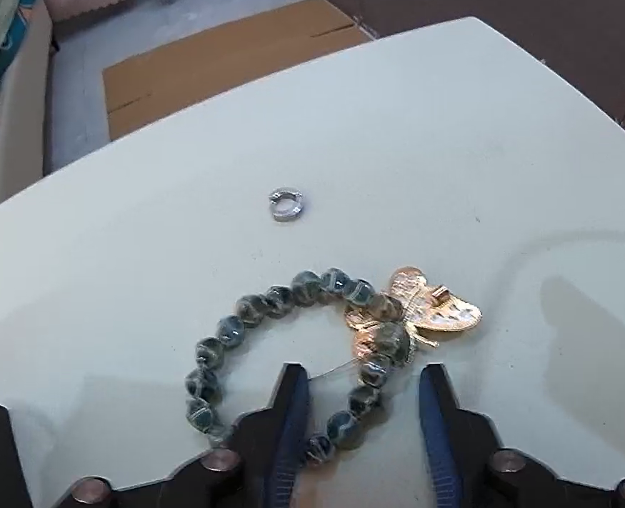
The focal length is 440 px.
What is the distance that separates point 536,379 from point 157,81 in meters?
1.114

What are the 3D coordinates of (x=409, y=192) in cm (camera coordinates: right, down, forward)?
(3.7, -2.4, 16.4)

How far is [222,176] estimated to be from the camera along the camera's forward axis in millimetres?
178

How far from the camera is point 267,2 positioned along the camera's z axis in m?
1.210

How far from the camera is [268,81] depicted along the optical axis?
0.212 meters

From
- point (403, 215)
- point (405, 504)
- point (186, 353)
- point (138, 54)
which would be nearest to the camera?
point (405, 504)

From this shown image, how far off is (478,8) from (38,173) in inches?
33.32

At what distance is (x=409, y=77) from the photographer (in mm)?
204

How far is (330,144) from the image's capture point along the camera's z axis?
182mm

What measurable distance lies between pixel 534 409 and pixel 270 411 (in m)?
0.080

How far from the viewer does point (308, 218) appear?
16.2cm

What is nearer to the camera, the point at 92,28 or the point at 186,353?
the point at 186,353

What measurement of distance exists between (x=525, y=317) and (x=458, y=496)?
8.1cm

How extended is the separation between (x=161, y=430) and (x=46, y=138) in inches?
41.43

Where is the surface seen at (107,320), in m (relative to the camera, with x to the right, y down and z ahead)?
(-0.075, 0.023, 0.147)

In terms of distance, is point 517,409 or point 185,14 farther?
point 185,14

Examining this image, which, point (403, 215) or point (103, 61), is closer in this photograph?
point (403, 215)

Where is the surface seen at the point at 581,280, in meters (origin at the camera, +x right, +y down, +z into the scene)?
(0.096, 0.009, 0.136)

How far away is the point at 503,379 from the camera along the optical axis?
0.401ft

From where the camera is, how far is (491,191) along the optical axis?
0.529ft

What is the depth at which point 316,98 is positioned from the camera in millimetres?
200

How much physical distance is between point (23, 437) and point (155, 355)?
0.063 metres

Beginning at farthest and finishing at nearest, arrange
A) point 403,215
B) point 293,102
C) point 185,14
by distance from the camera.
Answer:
point 185,14 → point 293,102 → point 403,215
